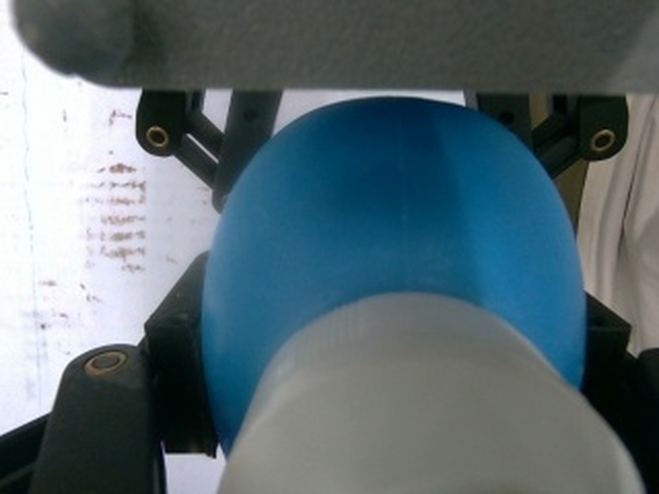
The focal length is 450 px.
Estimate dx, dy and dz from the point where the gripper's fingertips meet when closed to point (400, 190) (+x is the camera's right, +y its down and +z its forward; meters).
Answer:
(0.004, -0.017, -0.041)

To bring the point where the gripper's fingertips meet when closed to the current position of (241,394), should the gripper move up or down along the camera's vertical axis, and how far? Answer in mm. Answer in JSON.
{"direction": "down", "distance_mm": 17}

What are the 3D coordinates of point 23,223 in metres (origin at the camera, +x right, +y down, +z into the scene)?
(-0.205, -0.016, 0.293)

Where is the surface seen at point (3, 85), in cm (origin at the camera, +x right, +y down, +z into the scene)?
(-20.7, -10.2, 27.7)

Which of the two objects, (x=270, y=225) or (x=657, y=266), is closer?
(x=270, y=225)

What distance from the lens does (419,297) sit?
6.6cm

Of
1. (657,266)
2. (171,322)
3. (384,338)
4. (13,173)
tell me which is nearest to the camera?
(384,338)

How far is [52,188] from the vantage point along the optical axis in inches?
11.41

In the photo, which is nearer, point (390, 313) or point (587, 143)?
point (390, 313)

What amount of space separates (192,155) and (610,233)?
0.368 meters

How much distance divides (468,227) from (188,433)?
6.5 cm

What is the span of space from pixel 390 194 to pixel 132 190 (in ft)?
0.859

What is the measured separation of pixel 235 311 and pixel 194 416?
0.026 meters

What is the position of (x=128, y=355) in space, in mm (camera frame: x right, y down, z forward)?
(-38, 21, 84)

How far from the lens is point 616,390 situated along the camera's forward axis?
0.082 meters

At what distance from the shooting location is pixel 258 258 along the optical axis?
74 millimetres

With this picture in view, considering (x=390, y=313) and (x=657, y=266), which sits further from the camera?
(x=657, y=266)

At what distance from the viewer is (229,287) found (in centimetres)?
7.7

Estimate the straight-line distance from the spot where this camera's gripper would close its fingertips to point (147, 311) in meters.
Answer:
0.238

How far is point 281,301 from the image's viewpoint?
0.070 metres

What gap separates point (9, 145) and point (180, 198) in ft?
0.375

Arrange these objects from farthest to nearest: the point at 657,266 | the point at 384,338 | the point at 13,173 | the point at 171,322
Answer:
1. the point at 657,266
2. the point at 13,173
3. the point at 171,322
4. the point at 384,338

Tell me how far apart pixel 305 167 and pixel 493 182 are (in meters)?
0.031

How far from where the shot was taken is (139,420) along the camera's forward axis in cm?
6.6

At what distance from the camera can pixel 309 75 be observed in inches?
1.40

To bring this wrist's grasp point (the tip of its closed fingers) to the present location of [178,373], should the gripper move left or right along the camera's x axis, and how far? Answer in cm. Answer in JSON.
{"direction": "left", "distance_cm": 3.7}

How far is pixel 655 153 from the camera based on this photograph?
0.332 m
